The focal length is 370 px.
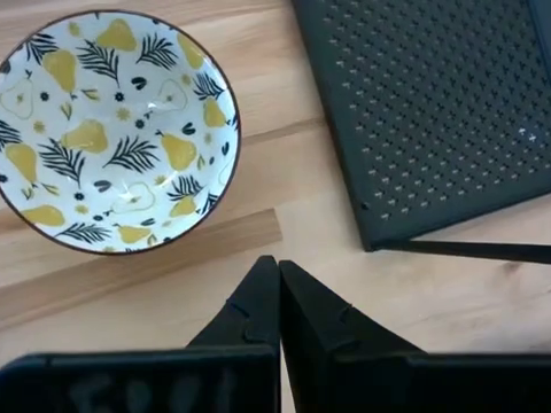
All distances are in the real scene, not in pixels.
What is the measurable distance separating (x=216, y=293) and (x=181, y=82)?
5.09 inches

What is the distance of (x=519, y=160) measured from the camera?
11.40 inches

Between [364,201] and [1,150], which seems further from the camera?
[364,201]

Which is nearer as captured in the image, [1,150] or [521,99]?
[1,150]

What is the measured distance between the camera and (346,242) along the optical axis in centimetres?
25.6

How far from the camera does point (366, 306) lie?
257 millimetres

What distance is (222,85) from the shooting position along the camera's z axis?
0.187m

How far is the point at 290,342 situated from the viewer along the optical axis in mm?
85

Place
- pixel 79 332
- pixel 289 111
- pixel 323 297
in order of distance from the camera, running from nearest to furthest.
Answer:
pixel 323 297 < pixel 79 332 < pixel 289 111

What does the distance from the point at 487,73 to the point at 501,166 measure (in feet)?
0.231

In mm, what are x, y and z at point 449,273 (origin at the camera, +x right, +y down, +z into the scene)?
(123, 48, 273)

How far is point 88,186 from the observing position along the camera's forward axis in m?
0.205

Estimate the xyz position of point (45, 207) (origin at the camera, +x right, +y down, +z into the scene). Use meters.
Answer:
(-0.114, 0.000, 0.174)

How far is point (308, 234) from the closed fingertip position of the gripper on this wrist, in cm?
14.2

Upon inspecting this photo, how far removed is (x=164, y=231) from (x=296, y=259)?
0.097m

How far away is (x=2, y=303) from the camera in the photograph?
205mm

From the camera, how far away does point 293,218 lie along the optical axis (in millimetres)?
249

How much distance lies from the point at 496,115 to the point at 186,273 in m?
0.253

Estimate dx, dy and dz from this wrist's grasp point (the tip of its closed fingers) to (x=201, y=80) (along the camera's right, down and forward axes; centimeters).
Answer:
(-4.1, -8.7, 8.5)

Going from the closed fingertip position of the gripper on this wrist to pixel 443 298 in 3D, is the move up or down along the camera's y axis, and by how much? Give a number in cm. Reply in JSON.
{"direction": "down", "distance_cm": 4.5}

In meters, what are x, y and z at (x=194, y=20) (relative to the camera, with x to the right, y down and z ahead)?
(-0.054, -0.124, 0.244)

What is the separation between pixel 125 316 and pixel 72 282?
0.124ft

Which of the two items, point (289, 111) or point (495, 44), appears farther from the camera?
point (495, 44)

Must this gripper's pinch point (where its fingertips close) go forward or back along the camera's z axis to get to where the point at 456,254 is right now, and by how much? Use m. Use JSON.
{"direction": "forward", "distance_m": 0.067}

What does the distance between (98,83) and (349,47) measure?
16.9 cm

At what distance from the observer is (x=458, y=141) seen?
0.915 ft

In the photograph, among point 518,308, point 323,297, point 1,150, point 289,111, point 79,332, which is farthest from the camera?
point 518,308
